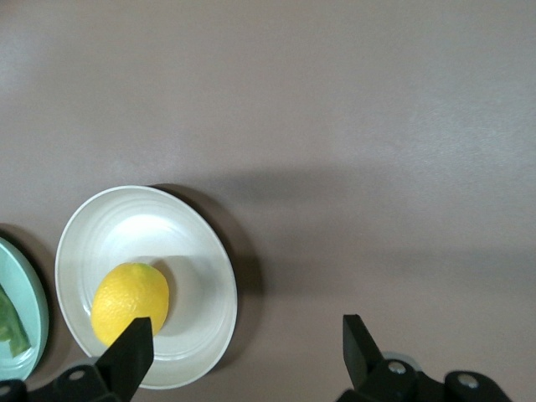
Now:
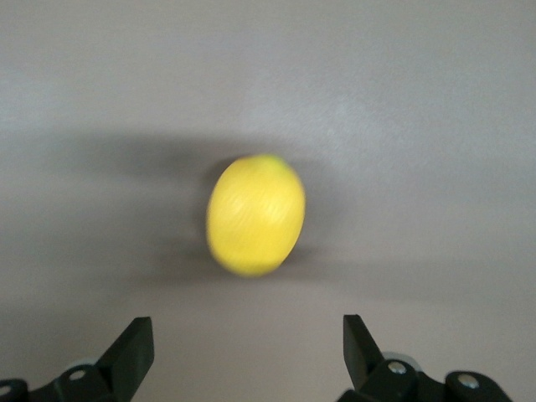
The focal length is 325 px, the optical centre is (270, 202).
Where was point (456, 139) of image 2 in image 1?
out of view
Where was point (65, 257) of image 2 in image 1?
[434, 302]
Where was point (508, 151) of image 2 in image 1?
out of view
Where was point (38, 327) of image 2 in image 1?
hidden
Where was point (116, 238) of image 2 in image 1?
[488, 281]
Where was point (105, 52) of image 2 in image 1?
[475, 110]
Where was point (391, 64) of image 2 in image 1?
out of view
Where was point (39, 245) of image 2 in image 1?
[409, 292]
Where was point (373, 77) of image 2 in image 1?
out of view
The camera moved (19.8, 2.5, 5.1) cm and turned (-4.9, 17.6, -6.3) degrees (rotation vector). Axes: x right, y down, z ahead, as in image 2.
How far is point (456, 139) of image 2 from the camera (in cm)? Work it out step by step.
Same point in image 1: out of view, so can't triangulate
Depth by eye ≈ 23.9 cm
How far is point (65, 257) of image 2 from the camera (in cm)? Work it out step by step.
Same point in image 1: (434, 302)
Lens distortion: small
Corrected for the turn = (434, 302) rotated by (4.9, -17.6, 6.3) degrees = (312, 275)
Shift in x = 312 - 65 = 247 px
Pixels from centre = 312 - 270 = 42 px
Depth = (focal length * move right - pixels from centre * move ahead) / shift = (325 * 19.8 - 42 * 5.1) / 247 = (6435 - 214.2) / 247 = 6220.8 / 247 = 25.2 cm
